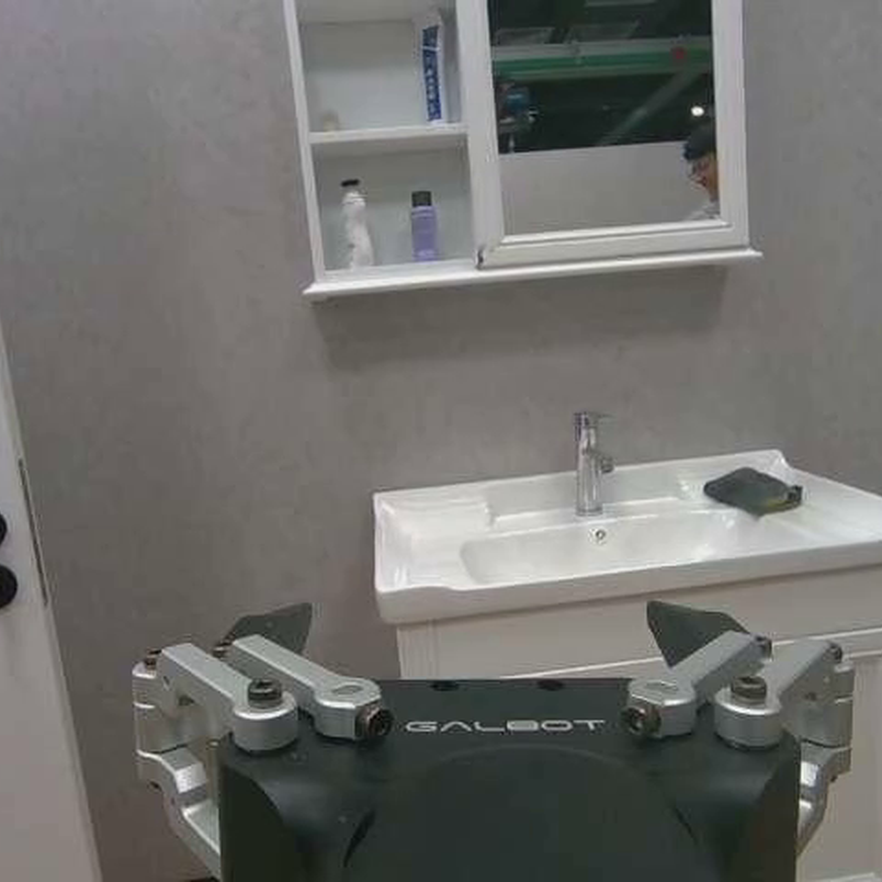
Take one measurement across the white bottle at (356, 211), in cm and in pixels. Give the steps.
Actual size: about 13.7 cm
Edge pixels: (353, 178), (361, 266)
Size in the image = sqrt((361 - 353)^2 + (266 - 178)^2) = 88 px
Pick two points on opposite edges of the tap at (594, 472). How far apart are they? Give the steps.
Actual size: about 18.0 cm
Edge pixels: (594, 414), (594, 515)
Size in the image = 515 - 414 = 101 px
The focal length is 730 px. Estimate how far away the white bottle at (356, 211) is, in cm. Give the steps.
Depth = focal length * actual size / size in the image = 730 * 13.7 / 88 = 113.6 cm
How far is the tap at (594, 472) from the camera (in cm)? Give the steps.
Depth = focal length * actual size / size in the image = 730 * 18.0 / 101 = 130.1 cm
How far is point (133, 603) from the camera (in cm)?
129.8
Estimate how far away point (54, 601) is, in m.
1.22
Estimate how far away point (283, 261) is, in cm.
122.6
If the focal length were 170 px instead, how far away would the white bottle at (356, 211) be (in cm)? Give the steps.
Depth = focal length * actual size / size in the image = 170 * 13.7 / 88 = 26.5 cm
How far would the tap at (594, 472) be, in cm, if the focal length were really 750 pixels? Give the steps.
Depth = focal length * actual size / size in the image = 750 * 18.0 / 101 = 133.7 cm
